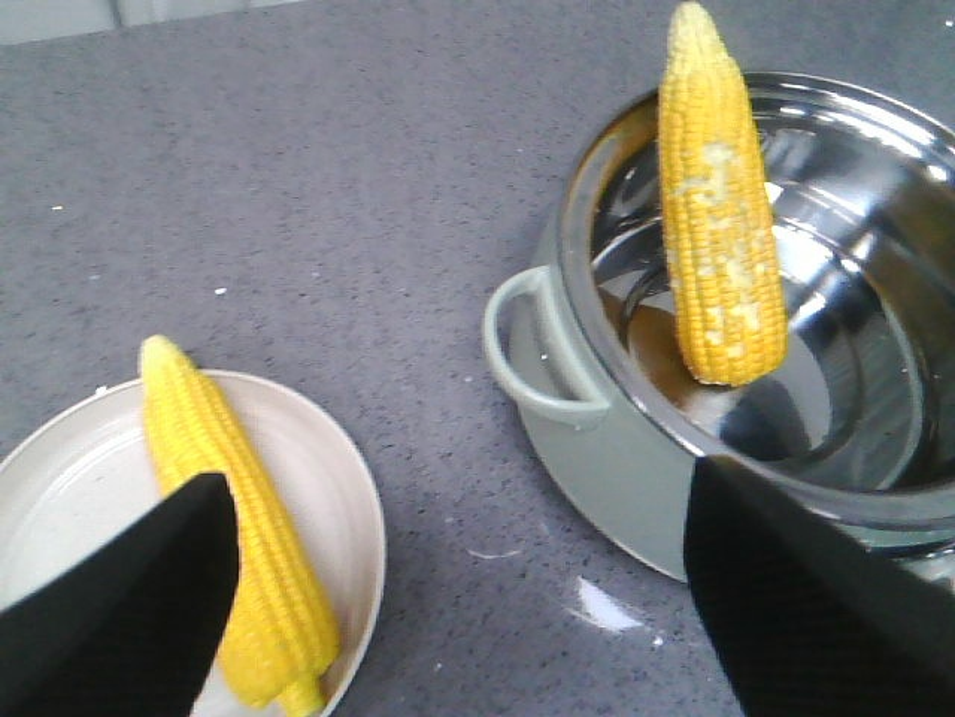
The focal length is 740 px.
Prompt: How should I move, left or right, to get my gripper in line with the cob located at (718, 212)?
A. right
B. left
Response: A.

Prompt: What is the forward (approach-axis) distance from the jaw tips to the pale green electric pot located at (846, 426)?
A. 109 millimeters
B. 234 millimeters
C. 24 millimeters
D. 51 millimeters
Response: B.

Prompt: how much to nudge the hand left or right for the white plate located at (78, 481)
A. right 186 millimeters
B. left 186 millimeters
Response: B.

Prompt: Along the gripper's pointing direction, would the cob located at (718, 212) lie beyond a 300 millimeters advance?
A. No
B. Yes
Response: A.

